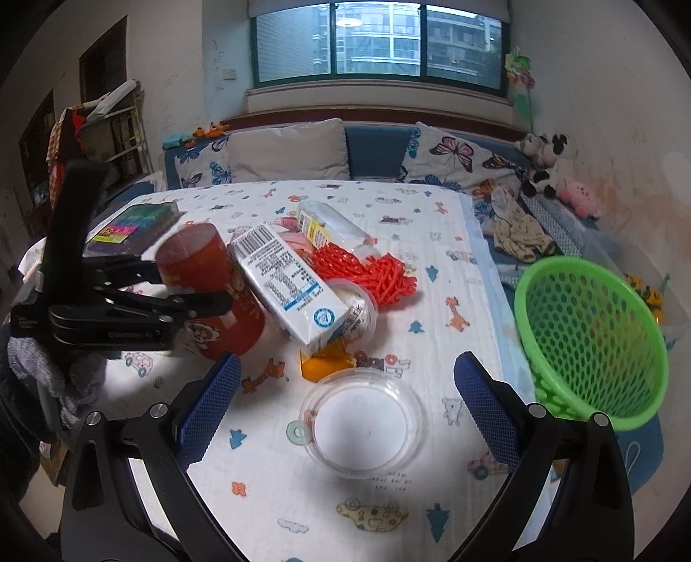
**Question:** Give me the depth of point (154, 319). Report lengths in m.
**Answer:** 0.119 meters

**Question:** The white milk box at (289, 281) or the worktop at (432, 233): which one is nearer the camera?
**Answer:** the white milk box

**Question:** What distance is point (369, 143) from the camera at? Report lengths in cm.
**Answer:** 117.2 centimeters

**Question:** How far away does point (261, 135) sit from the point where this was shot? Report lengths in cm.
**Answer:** 111.0 centimeters

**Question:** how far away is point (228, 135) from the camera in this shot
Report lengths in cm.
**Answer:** 120.6 centimeters

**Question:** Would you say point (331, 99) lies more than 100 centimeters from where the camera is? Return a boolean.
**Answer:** true

